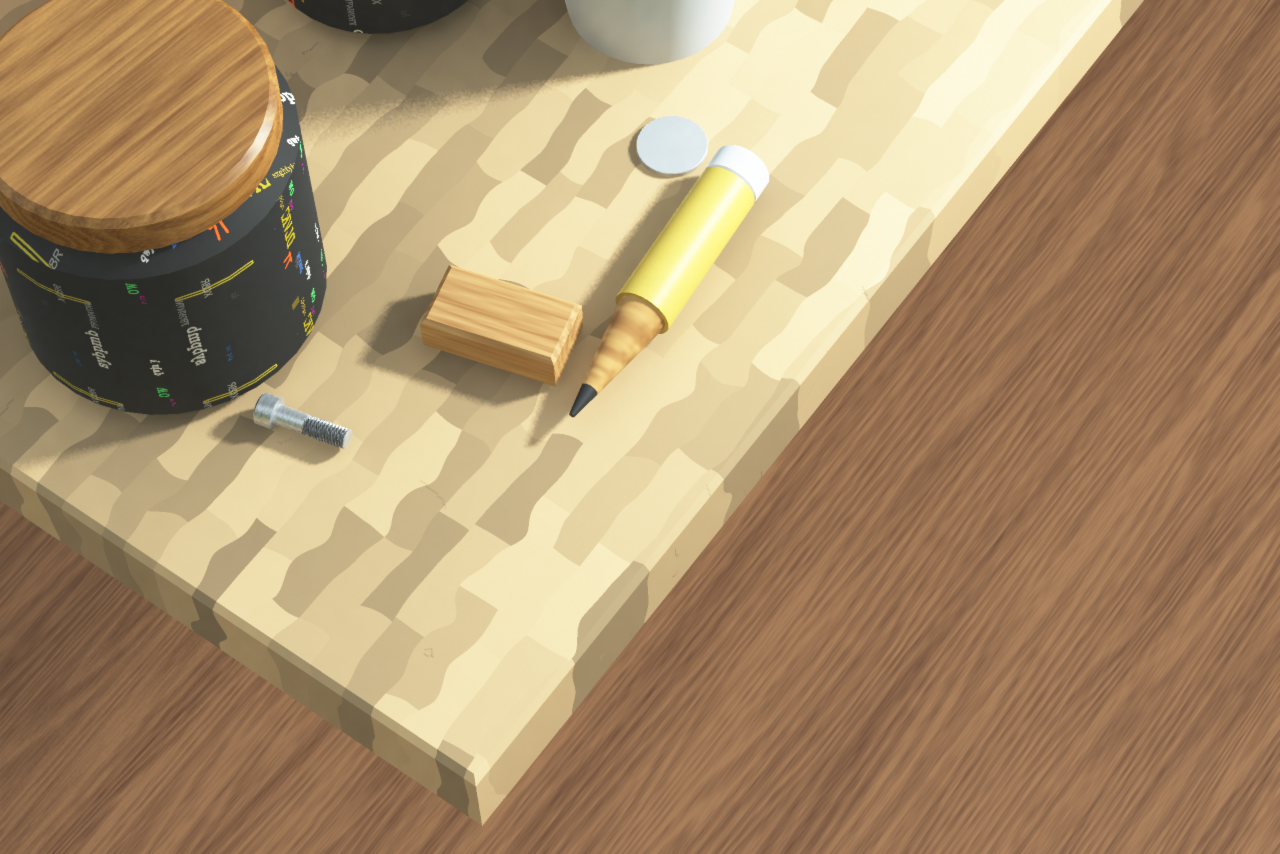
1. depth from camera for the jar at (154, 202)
77.7 centimetres
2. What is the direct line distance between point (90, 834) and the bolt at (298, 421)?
75.4 centimetres
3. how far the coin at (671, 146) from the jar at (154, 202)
18.1 centimetres
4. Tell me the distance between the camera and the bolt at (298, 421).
84.4 centimetres
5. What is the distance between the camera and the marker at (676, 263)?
85.7 centimetres
